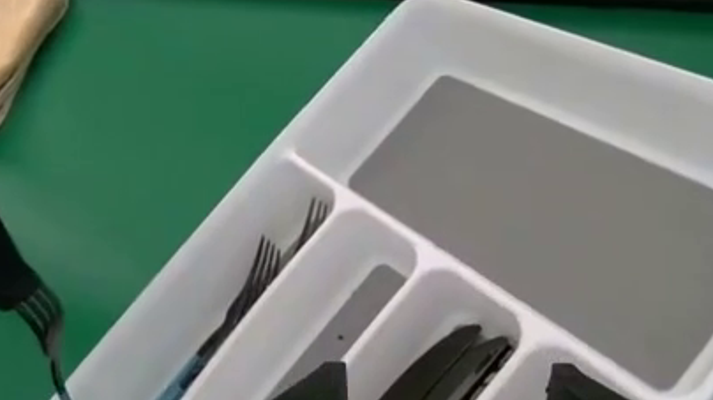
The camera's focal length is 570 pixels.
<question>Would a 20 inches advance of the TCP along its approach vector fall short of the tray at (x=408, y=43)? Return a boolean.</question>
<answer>False</answer>
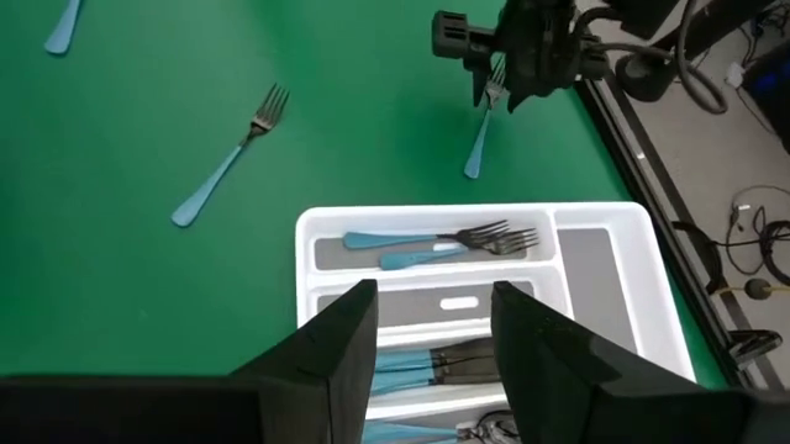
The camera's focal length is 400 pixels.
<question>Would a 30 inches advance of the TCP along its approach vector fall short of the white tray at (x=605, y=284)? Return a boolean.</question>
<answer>False</answer>
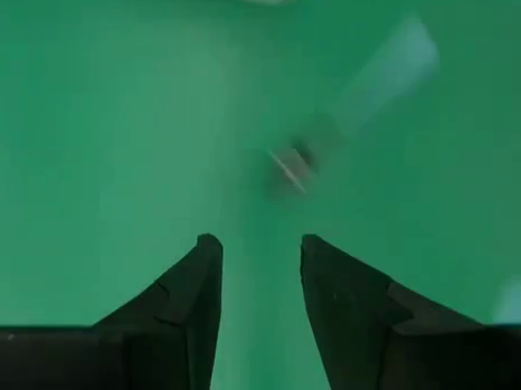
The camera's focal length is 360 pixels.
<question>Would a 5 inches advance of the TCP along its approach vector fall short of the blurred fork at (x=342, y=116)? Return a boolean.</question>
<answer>True</answer>
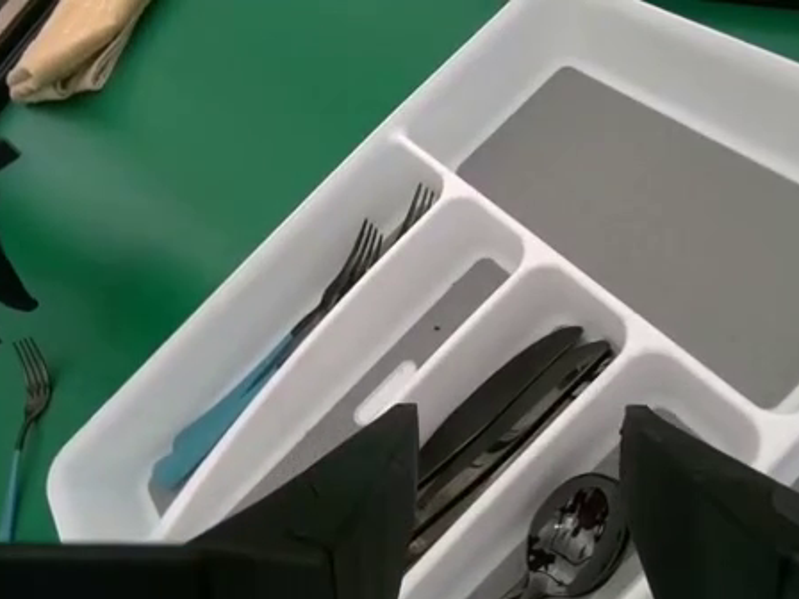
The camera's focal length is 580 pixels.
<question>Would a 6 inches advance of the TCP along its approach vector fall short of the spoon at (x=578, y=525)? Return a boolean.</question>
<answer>False</answer>
